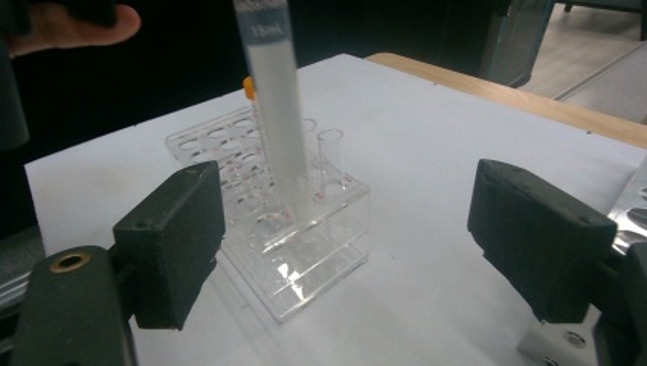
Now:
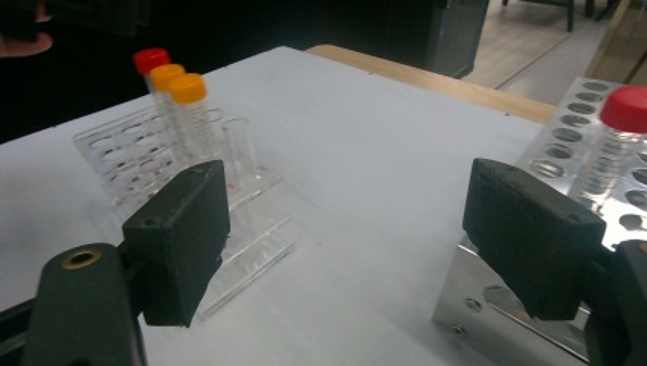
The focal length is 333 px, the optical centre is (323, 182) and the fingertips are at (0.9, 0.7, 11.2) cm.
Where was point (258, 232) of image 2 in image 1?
[337, 243]
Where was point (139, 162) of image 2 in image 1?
[226, 166]
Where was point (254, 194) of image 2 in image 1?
[341, 205]
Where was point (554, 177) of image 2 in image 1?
out of view
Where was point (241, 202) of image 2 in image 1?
[329, 212]
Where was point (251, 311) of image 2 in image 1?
[327, 320]
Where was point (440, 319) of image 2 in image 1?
[528, 349]
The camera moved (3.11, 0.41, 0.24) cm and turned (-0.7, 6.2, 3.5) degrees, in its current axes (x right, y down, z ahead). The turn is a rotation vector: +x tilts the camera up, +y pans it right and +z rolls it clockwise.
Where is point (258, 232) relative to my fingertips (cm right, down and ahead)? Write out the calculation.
Match in image 1: (337, 243)
Lens distortion: small
Corrected for the turn = (337, 243) rotated by (0.7, -6.2, -3.5) degrees = (305, 239)
Disparity in x = 305 - 258 = 47 px
Pixels from centre = 305 - 323 = -18 px
Depth = (focal length * move right - pixels from centre * move ahead) / disparity = (333 * 3.11 - (-18) * 0.24) / 47 = (1035.63 - (-4.32)) / 47 = 1039.95 / 47 = 22.1 cm
Right of the camera = (x - centre x) * depth / focal length = (258 - 323) * 22.1 / 333 = -4.3 cm
Down from the camera = (y - centre y) * depth / focal length = (232 - 182) * 22.1 / 333 = 3.3 cm
Offset = (right, down, depth) - fingertips = (-4.3, 3.3, 22.1) - (0.9, 0.7, 11.2) = (-5.2, 2.6, 10.9) cm
Between the fingers? no
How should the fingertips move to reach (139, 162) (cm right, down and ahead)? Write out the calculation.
Match in image 1: (226, 166)
Lens distortion: small
Corrected for the turn = (226, 166) rotated by (0.7, -6.2, -3.5) degrees = (184, 169)
Disparity in x = 184 - 139 = 45 px
Pixels from centre = 184 - 323 = -139 px
Depth = (focal length * move right - pixels from centre * move ahead) / disparity = (333 * 3.11 - (-139) * 0.24) / 45 = (1035.63 - (-33.36)) / 45 = 1068.99 / 45 = 23.8 cm
Right of the camera = (x - centre x) * depth / focal length = (139 - 323) * 23.8 / 333 = -13.2 cm
Down from the camera = (y - centre y) * depth / focal length = (162 - 182) * 23.8 / 333 = -1.4 cm
Offset = (right, down, depth) - fingertips = (-13.2, -1.4, 23.8) - (0.9, 0.7, 11.2) = (-14.1, -2.1, 12.6) cm
Between the fingers? no
